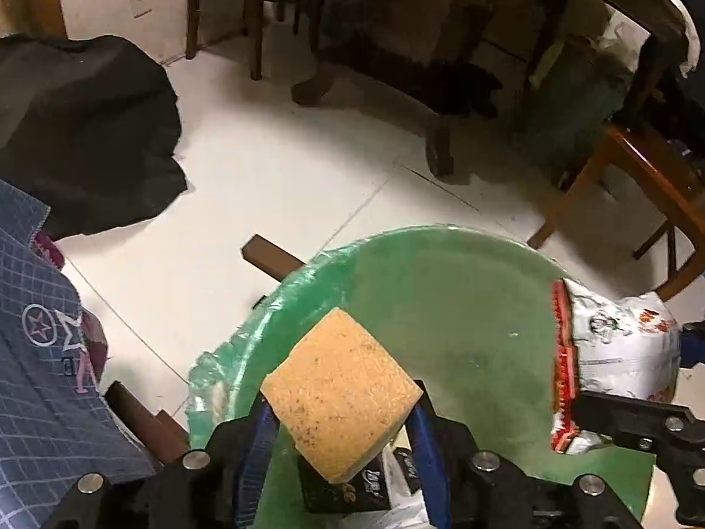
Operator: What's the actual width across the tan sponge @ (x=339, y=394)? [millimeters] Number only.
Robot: 38
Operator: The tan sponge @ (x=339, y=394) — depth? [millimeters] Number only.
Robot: 99
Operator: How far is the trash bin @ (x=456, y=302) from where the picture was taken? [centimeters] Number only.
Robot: 23.9
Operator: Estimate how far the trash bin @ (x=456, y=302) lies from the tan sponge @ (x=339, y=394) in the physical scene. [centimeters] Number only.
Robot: 16.2
